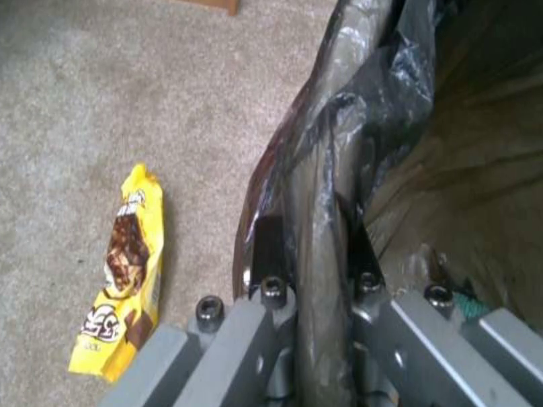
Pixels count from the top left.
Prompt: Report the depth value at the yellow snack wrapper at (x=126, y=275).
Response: About 32.8cm

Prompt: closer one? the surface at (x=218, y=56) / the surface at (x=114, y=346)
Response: The surface at (x=114, y=346)

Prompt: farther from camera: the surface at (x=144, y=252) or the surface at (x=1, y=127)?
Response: The surface at (x=1, y=127)

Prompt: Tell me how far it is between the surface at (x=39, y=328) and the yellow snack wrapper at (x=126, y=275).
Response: About 11.1cm

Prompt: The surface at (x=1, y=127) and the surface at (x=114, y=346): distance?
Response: About 32.5cm

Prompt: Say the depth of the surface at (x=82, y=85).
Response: About 49.6cm

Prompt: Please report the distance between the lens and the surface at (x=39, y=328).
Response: About 34.6cm

